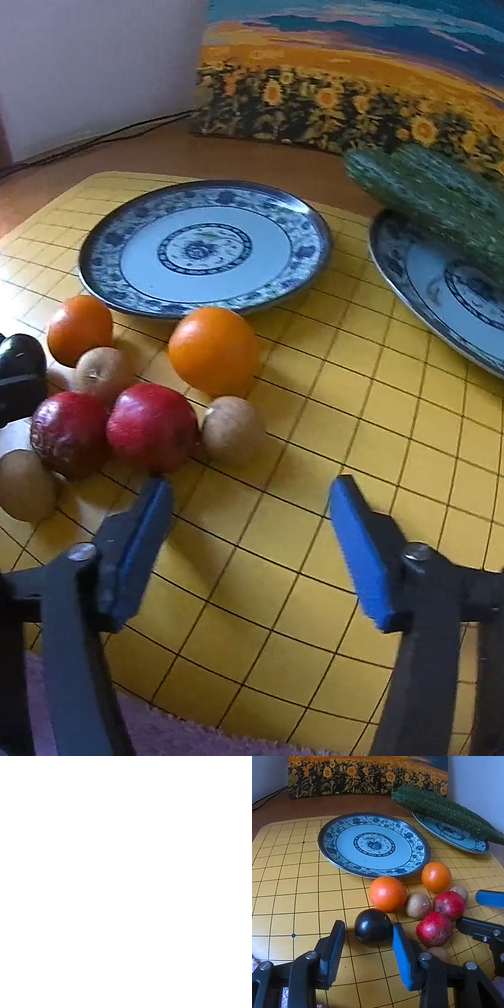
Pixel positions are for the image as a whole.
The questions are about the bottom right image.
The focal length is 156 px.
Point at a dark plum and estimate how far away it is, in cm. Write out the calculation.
Position in the image: (373, 928)
Edges: (354, 926), (392, 924)
Span in the image = √((392 − 354)² + (926 − 924)²) = 38 px
Physical span ≈ 2.8 cm
Depth = focal length × physical span ÷ span in the image = 156 × 2.8 ÷ 38 = 11.5 cm
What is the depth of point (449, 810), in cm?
23.6
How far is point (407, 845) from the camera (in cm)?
21.1
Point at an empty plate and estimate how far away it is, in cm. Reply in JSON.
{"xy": [332, 855], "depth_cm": 17.4}
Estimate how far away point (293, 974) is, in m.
0.061
